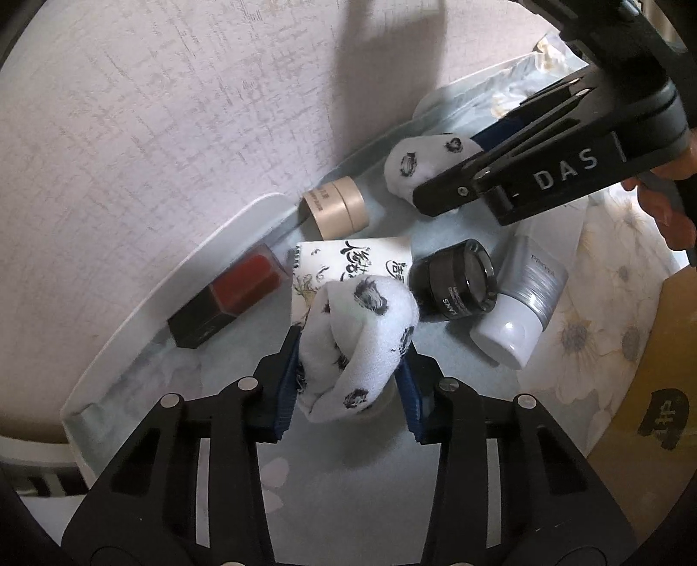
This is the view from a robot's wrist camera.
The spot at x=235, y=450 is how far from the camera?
2 inches, roughly.
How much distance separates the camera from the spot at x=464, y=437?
Roughly 2 inches.
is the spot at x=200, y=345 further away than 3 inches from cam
Yes.
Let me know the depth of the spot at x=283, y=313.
6 inches, roughly.
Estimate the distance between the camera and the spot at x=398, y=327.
The depth is 3 inches.
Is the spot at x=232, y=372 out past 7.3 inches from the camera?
No.
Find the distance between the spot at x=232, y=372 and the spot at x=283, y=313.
Around 2 inches, point to point.
